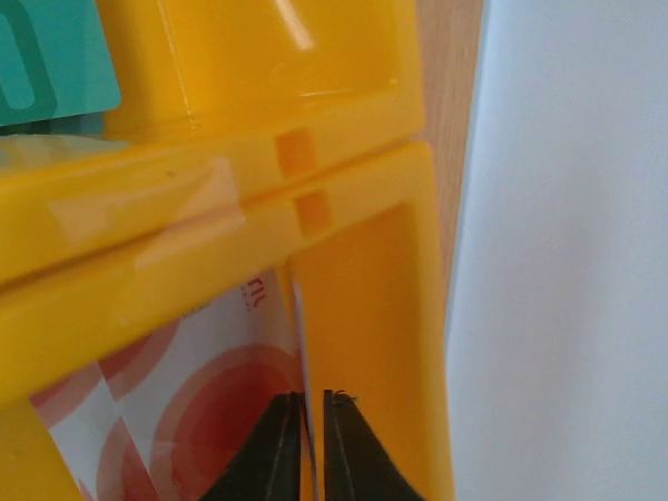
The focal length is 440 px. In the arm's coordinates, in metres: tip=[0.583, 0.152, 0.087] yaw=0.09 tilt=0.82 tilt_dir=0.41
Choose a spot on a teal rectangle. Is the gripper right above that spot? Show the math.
Teal rectangle: pixel (33, 59)
Spot straight below the gripper: (224, 368)
Gap right in the image: about -0.033 m
Gap up in the image: about 0.075 m
Image right, in the arm's axes = (cos(yaw), sin(yaw)) = (cos(0.09), sin(0.09)) = (0.996, 0.090)
Image up, in the arm's axes = (-sin(yaw), cos(yaw)) = (-0.090, 0.996)
Move = gap right * image right + gap up * image up = -0.033 * (0.996, 0.090) + 0.075 * (-0.090, 0.996) = (-0.040, 0.072) m
Goal = tip + move = (0.583, 0.152) + (-0.040, 0.072) = (0.543, 0.224) m
Length of the move = sqrt((-0.040)^2 + 0.072^2) = 0.082 m
Lined up (within 0.02 m)? 0.082 >= 0.02, so no
